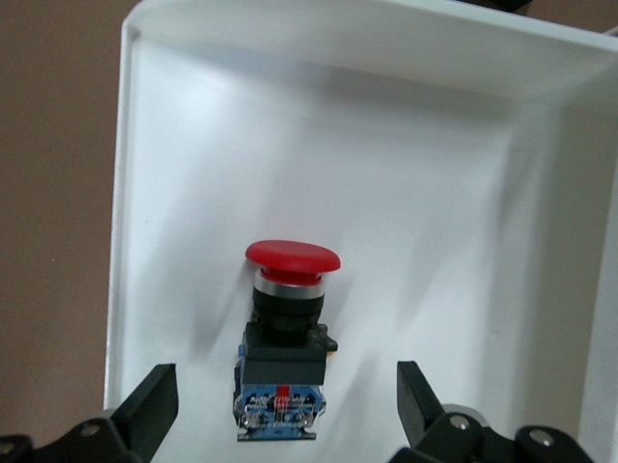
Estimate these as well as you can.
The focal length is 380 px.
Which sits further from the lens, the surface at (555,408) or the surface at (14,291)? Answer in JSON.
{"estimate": "surface at (14,291)"}
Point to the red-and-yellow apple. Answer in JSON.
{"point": null}
